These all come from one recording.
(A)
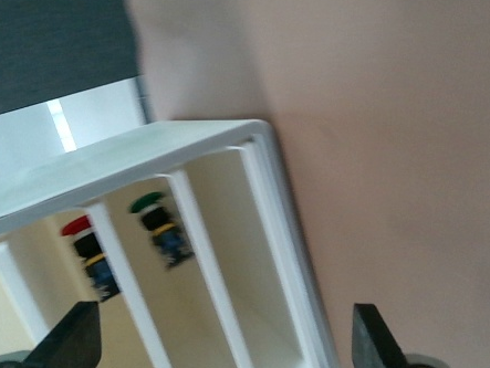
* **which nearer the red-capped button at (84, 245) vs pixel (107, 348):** red-capped button at (84, 245)
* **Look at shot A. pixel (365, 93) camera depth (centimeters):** 24.6
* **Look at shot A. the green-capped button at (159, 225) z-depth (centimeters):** 43.9
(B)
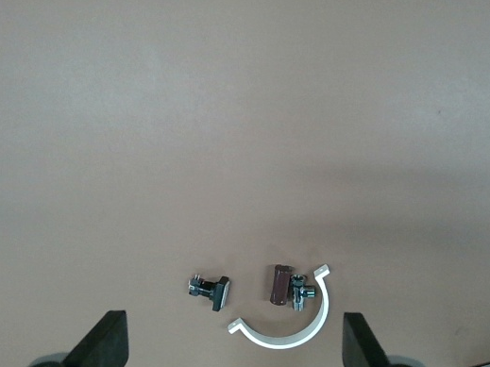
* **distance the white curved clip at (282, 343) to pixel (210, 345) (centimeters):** 12.6
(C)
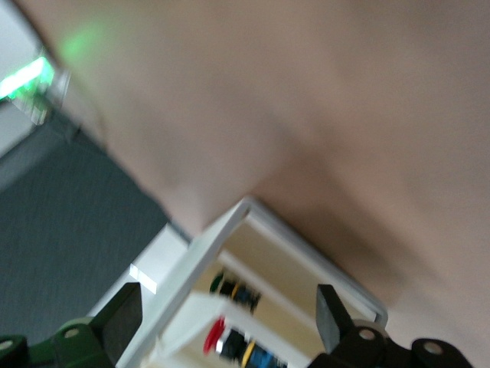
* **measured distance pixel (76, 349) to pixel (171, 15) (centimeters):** 25.5
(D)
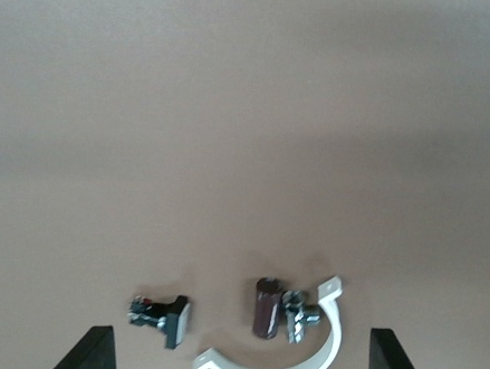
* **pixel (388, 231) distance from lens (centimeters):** 43.4
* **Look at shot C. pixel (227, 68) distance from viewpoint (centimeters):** 26.2
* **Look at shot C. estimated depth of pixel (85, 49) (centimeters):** 39.0
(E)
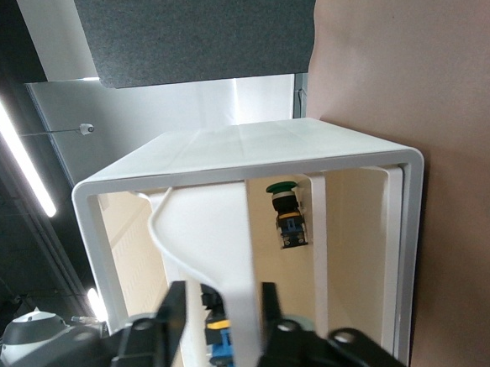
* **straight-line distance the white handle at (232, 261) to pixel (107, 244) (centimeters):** 17.7
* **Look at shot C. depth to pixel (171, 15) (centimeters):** 25.2
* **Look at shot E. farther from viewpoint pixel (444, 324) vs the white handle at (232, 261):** pixel (444, 324)
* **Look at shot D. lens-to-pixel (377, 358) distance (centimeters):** 13.7
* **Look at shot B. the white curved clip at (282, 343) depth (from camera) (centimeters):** 61.3
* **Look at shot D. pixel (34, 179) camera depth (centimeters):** 43.6
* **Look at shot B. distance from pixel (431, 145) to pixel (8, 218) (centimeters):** 69.6
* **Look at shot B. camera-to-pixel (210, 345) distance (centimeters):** 63.5
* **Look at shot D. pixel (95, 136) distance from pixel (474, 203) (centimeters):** 37.4
